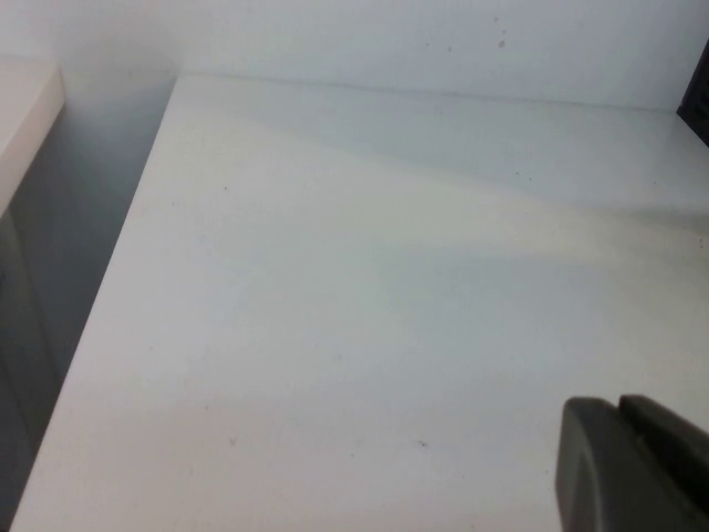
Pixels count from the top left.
Ranking the spot at (86, 410) and the spot at (126, 37) by depth, the farther comes out as the spot at (126, 37).
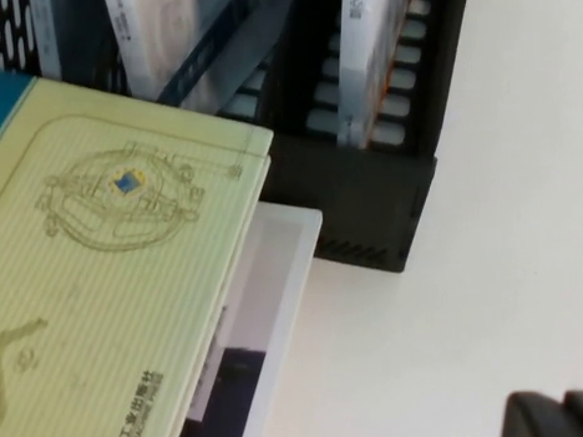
Ranking the spot at (214, 412) and the spot at (184, 56) by depth, the farther comes out as the spot at (184, 56).
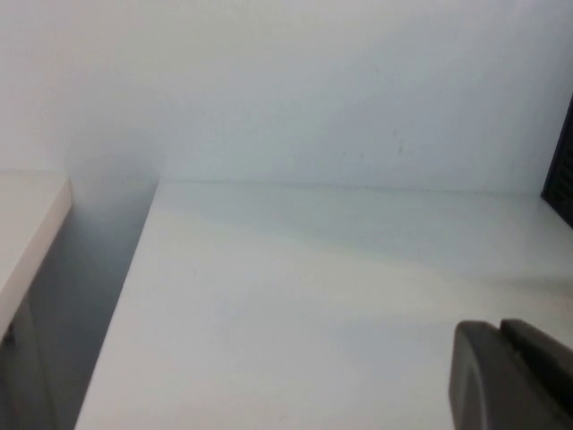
Ranking the spot at (280, 281) and the spot at (343, 87) by depth, the farther comes out as the spot at (343, 87).
